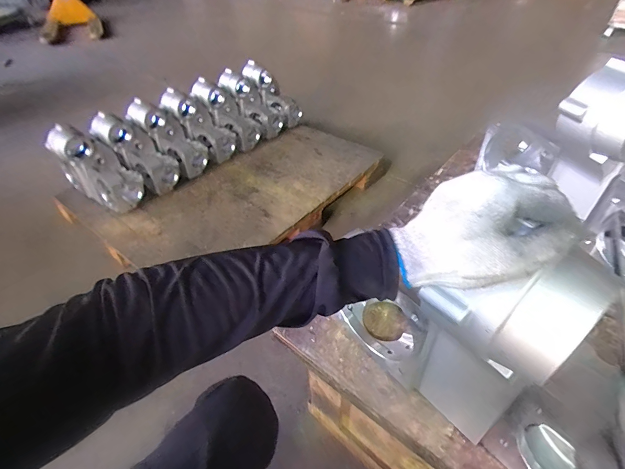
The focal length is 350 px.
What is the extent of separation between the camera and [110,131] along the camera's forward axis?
1.44 metres

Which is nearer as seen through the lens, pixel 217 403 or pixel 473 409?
pixel 473 409

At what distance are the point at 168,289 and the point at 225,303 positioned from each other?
4.2 cm

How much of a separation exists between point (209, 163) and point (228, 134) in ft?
0.86

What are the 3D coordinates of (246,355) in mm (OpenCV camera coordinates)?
(-209, 386, 1122)

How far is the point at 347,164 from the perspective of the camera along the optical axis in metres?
1.75

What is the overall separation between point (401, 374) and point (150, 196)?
1.36 metres

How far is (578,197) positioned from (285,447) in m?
0.90

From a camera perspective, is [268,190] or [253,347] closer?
[253,347]

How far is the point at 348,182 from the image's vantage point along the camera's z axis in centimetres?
163.8

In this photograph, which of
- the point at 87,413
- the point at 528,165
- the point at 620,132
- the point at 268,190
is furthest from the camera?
the point at 268,190

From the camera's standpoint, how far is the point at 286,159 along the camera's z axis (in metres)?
1.79

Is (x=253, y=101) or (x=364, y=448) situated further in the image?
(x=253, y=101)

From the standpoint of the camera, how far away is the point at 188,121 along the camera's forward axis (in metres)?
1.66

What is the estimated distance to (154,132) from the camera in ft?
5.25

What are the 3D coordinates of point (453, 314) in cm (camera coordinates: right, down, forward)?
(11.5, 6.6, 28.7)

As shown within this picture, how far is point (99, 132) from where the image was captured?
140.8 centimetres

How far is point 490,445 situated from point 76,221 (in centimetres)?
174.2

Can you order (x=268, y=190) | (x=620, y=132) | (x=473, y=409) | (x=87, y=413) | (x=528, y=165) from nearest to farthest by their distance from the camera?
(x=87, y=413), (x=473, y=409), (x=620, y=132), (x=528, y=165), (x=268, y=190)

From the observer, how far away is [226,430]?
55.3 centimetres

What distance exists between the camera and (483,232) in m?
0.25

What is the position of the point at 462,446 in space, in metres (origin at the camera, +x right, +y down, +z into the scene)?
(0.200, 0.281, 0.468)

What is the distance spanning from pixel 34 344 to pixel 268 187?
140.1 cm
